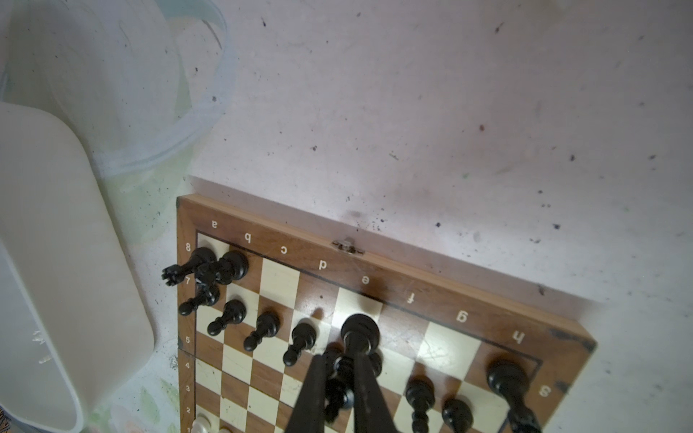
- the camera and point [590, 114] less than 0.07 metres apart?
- no
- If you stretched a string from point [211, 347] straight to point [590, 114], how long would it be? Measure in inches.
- 10.0 inches
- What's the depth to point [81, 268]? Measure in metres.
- 0.178 metres
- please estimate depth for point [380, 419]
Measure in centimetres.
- 6.1 centimetres
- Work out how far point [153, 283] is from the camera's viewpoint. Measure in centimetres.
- 21.4 centimetres
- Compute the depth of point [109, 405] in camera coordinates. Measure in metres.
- 0.300 metres
